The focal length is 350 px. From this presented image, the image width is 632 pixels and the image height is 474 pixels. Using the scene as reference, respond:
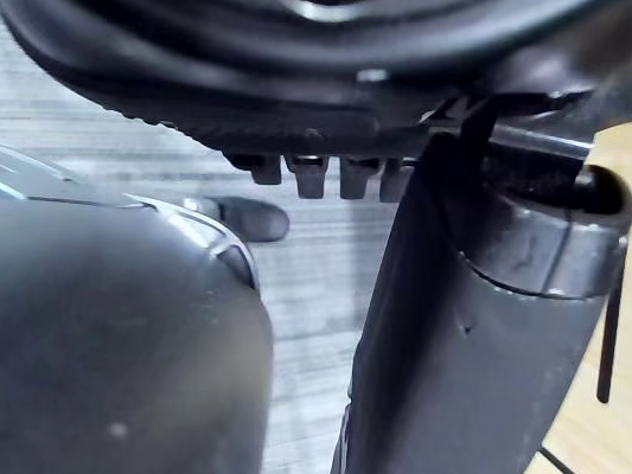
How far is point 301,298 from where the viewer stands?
2.170 ft

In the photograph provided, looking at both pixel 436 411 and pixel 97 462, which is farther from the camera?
pixel 97 462

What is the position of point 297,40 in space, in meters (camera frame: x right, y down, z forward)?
(-0.002, -0.023, 0.043)

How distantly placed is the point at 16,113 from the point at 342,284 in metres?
0.553

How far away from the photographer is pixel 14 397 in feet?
0.341

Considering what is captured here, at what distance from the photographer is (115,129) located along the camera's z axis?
1.835ft

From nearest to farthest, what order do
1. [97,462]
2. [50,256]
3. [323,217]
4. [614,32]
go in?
[614,32] → [97,462] → [50,256] → [323,217]

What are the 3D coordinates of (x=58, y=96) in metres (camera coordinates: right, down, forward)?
(-0.361, -0.198, 0.545)

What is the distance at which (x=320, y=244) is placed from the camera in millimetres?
644

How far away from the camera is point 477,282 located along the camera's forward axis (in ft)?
0.155

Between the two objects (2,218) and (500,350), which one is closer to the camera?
(500,350)

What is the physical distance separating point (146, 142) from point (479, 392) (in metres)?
0.606

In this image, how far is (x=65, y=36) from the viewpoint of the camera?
0.151 feet

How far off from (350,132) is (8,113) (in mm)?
669

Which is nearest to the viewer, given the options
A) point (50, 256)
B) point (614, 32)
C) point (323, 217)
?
point (614, 32)

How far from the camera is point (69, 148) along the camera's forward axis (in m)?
0.558

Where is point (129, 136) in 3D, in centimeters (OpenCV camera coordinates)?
(-27.4, -14.8, 56.3)

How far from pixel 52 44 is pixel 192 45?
0.018 metres

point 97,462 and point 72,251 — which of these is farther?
point 72,251

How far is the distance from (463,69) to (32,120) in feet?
2.196

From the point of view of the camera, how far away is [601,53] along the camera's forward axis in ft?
0.134

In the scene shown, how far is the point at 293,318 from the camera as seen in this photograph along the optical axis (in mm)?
667
